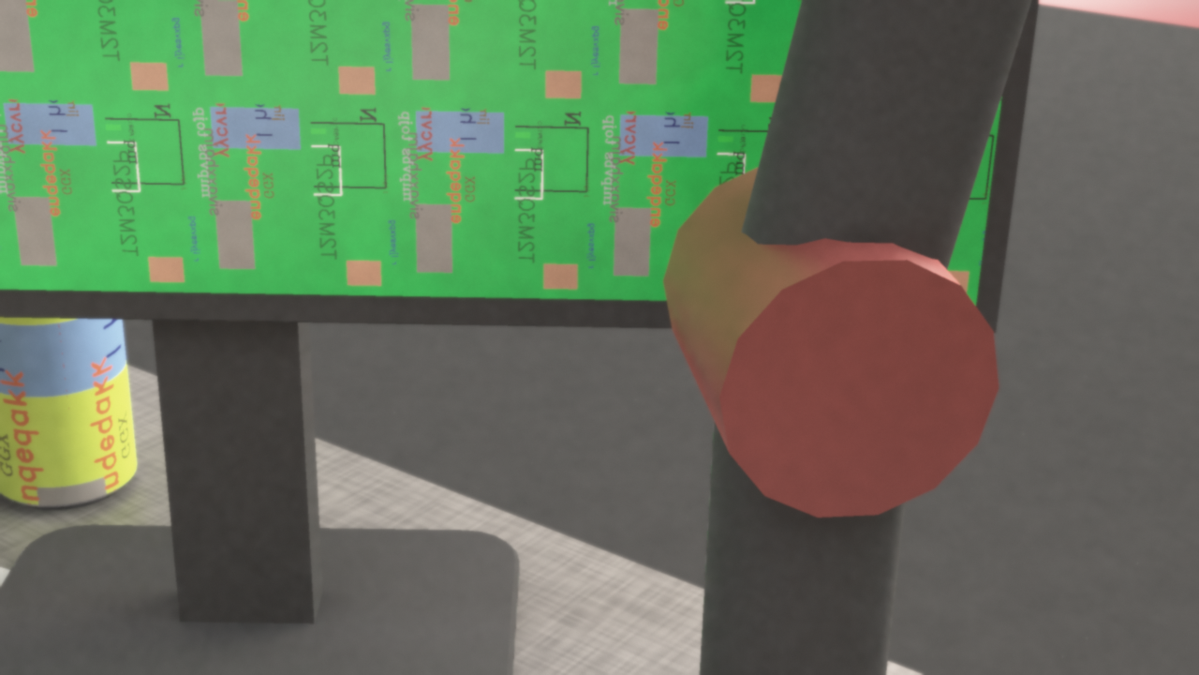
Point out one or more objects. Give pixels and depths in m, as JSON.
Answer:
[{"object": "can", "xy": [64, 412], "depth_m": 0.753}]

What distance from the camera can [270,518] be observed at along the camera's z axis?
0.655m

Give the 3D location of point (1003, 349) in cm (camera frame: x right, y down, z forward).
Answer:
(62.4, 1.8, 253.5)

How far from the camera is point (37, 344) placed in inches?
29.01

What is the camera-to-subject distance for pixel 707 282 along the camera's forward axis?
0.472 m

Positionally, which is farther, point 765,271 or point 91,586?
point 91,586

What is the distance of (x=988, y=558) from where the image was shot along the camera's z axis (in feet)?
6.438

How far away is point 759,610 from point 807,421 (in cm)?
7.5

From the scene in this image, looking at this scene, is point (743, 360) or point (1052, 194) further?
point (1052, 194)

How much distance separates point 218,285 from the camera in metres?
0.604

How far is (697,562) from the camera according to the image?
1.937m

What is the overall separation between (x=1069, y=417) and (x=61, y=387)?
181.7cm

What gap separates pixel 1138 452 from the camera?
2.226m

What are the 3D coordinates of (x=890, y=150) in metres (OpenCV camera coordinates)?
(0.077, -0.050, 0.435)

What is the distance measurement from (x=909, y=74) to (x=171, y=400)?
33.4 centimetres

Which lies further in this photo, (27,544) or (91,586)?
(27,544)

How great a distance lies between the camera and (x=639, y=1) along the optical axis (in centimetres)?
56.4
